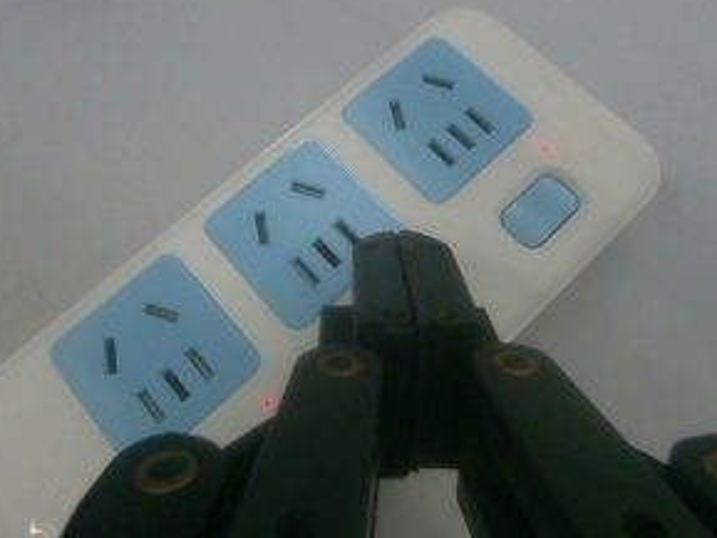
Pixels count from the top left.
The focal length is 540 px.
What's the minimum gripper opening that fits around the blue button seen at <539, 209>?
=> 1.1 centimetres
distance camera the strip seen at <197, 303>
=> 11.6 centimetres
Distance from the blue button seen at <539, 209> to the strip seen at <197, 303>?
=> 7.8 centimetres
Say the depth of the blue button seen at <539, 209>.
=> 12.1 centimetres
